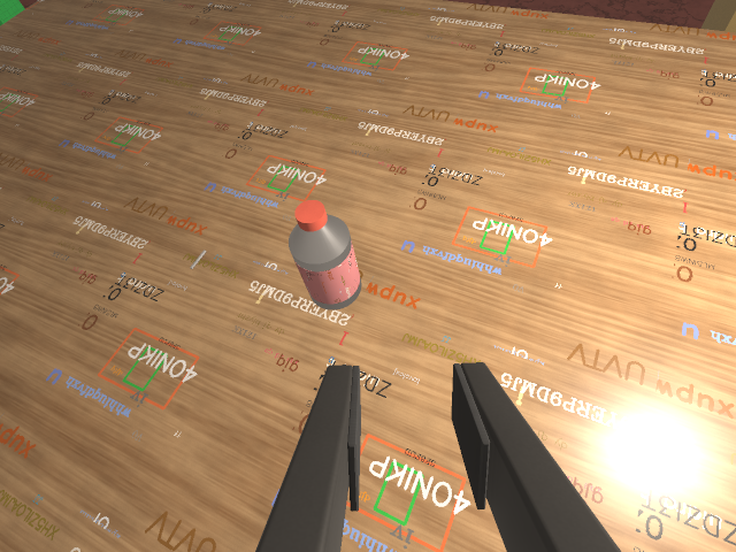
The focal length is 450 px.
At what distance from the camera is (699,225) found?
542 mm

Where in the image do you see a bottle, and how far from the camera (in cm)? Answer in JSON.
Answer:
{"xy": [324, 257], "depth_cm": 45.2}

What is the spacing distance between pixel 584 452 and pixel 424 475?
0.152 m

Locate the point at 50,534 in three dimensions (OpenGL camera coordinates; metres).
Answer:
(-0.311, -0.253, -0.438)

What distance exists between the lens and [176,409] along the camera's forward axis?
0.492m

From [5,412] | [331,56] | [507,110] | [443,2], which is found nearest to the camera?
[5,412]

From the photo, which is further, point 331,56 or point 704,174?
point 331,56

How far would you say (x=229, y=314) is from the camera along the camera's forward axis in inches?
21.68

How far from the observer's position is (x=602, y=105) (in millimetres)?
675

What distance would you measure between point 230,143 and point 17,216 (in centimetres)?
34.3

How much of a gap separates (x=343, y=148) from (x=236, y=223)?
20.0cm

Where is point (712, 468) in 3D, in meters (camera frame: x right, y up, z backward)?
(0.311, -0.174, -0.404)

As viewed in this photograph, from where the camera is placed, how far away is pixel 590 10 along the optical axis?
2305 mm

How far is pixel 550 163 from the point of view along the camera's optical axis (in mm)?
624

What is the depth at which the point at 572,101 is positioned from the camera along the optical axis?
687 millimetres

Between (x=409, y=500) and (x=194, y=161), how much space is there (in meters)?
0.583

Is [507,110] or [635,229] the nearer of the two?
[635,229]

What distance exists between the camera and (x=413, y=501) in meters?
0.417
